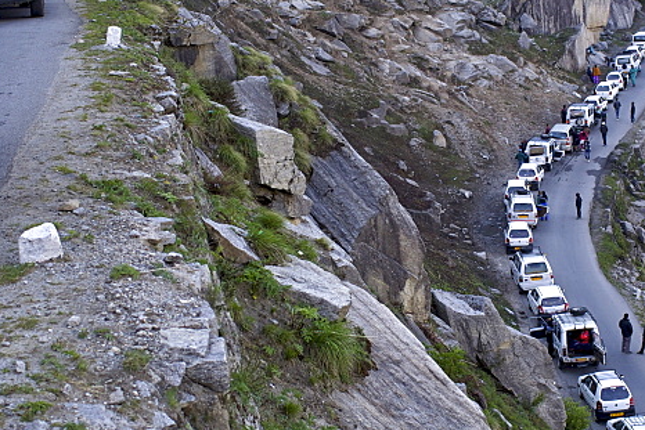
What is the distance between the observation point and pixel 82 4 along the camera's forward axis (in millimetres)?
23304

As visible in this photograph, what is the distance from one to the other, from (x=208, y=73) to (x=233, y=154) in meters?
5.11

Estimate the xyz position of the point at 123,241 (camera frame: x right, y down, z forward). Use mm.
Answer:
(-1589, 209, 8267)

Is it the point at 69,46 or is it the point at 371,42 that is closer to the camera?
the point at 69,46

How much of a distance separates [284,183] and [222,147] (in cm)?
99

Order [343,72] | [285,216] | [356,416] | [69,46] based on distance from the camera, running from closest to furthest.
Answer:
[356,416], [285,216], [69,46], [343,72]

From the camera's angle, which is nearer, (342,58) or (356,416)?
(356,416)

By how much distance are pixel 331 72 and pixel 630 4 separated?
27103mm

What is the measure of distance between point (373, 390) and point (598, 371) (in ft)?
54.9

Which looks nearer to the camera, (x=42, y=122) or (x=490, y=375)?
(x=42, y=122)

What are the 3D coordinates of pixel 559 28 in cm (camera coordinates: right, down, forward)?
(1244, -979, 5259)

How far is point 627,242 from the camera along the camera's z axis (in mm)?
33383

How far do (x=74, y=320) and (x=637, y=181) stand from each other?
34.4 metres

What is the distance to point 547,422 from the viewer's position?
18955 mm

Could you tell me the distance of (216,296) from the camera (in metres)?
7.81

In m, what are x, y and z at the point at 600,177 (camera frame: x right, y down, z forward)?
(10.53, -1.42, 38.13)

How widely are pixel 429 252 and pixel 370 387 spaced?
19252 millimetres

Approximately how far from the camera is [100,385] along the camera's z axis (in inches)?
237

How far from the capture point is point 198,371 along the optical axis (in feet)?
21.1

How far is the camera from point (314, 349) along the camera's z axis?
911 cm

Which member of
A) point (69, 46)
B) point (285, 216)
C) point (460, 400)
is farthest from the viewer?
point (69, 46)

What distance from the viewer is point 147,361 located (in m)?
6.33

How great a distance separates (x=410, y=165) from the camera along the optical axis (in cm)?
3598
